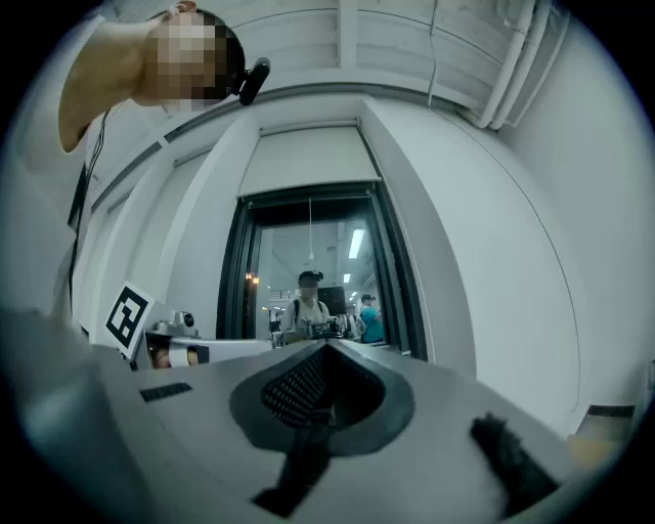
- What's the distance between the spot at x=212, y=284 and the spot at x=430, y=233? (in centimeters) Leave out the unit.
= 76.9
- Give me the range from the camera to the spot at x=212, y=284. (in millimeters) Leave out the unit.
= 500
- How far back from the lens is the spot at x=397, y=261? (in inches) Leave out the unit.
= 22.9
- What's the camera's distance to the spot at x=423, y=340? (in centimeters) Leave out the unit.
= 44.9
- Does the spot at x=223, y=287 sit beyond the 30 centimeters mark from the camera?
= Yep
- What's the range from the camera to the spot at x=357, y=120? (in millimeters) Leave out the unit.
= 894
